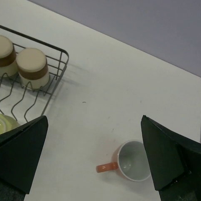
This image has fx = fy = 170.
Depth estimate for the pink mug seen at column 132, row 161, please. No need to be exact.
Around 16 inches
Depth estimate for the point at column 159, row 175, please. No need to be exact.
Around 4 inches
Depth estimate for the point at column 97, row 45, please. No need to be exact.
Around 22 inches
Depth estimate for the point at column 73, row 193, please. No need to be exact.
Around 15 inches
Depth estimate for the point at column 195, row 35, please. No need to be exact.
Around 19 inches
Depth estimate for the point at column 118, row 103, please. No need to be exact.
Around 19 inches
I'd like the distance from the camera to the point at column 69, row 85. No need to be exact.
Around 19 inches
